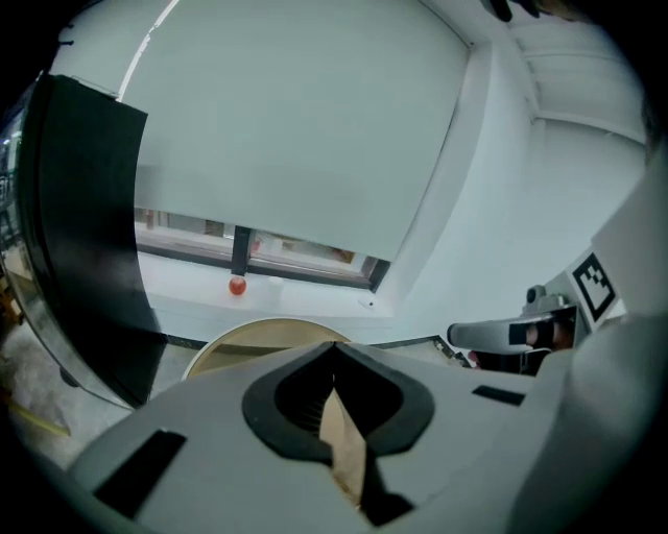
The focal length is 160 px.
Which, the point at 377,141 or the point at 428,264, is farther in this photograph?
the point at 428,264

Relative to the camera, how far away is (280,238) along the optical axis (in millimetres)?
958

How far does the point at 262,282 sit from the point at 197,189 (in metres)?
0.544

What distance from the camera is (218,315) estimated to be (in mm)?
581

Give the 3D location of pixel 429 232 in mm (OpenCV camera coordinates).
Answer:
(539, -193, 795)

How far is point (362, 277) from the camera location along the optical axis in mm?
1175

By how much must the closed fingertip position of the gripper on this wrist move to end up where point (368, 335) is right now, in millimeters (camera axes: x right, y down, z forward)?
(225, 394, 853)

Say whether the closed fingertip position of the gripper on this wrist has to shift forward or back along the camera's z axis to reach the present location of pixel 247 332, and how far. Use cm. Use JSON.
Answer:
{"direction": "forward", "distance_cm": 37.1}

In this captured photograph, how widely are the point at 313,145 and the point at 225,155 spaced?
1.181 ft

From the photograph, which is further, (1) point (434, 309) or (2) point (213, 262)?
(1) point (434, 309)

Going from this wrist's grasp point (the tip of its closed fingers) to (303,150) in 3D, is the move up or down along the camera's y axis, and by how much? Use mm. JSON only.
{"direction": "up", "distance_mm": 531}

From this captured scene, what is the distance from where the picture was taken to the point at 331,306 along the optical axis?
0.843 metres

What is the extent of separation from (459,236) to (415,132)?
627 mm

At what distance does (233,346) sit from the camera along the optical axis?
0.427m

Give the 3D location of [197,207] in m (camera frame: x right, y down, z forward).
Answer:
(-0.581, -0.256, 0.534)

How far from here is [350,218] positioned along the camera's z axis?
2.497 feet

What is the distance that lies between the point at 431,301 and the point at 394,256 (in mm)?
454

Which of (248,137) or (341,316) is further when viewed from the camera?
(341,316)

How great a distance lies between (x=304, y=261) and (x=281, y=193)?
0.524 metres

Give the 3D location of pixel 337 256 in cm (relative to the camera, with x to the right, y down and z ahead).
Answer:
(3.3, -7.5, 113.6)

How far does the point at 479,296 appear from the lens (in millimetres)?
1200

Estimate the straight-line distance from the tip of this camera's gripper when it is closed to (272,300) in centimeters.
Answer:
67.4

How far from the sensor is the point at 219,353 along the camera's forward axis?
0.379 metres

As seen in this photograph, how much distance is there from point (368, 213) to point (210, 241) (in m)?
0.938

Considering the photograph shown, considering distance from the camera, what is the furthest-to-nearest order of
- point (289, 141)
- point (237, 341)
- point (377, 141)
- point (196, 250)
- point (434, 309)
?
point (434, 309), point (196, 250), point (377, 141), point (289, 141), point (237, 341)

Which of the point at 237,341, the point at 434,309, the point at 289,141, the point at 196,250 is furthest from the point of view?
the point at 434,309

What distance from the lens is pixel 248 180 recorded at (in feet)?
1.827
